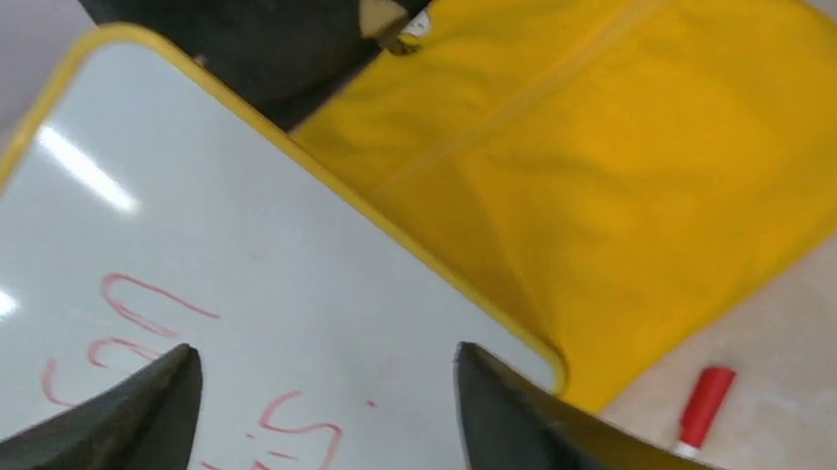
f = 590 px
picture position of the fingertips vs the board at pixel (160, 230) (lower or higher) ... Lower
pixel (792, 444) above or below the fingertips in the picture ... Below
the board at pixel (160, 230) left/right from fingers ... Left 2.9 inches
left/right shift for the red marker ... Right 7.4 inches
